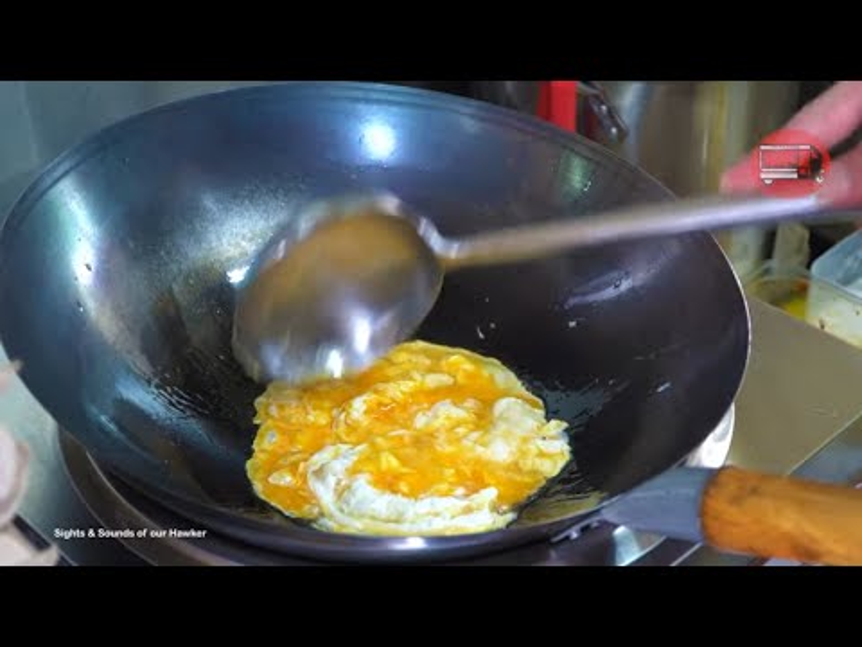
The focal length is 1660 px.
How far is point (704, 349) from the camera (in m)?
0.825
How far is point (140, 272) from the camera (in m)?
0.869
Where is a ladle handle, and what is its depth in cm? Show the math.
Location: (629, 227)
Opposite edges: (439, 252), (848, 212)
Apparent span = sqrt((848 - 439)**2 + (252 - 212)**2) = 411 px
Actual span ~ 20.7 cm
Distance from the camera = focal length * actual span / apparent span = 1660 * 20.7 / 411 = 83.6 cm
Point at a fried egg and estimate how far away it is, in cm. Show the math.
Location: (404, 446)
Opposite edges: (246, 464), (566, 439)
Apparent span = sqrt((566 - 246)**2 + (464 - 439)**2) = 321 px
Actual span ~ 16.0 cm
Distance from the camera = focal length * actual span / apparent span = 1660 * 16.0 / 321 = 82.7 cm
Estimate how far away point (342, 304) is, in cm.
84.7
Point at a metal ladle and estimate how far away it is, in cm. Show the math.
Location: (406, 265)
Opposite edges: (239, 313), (816, 200)
Apparent span = sqrt((816 - 239)**2 + (313 - 200)**2) = 588 px
Actual span ~ 30.1 cm
Distance from the camera = focal length * actual span / apparent span = 1660 * 30.1 / 588 = 85.0 cm
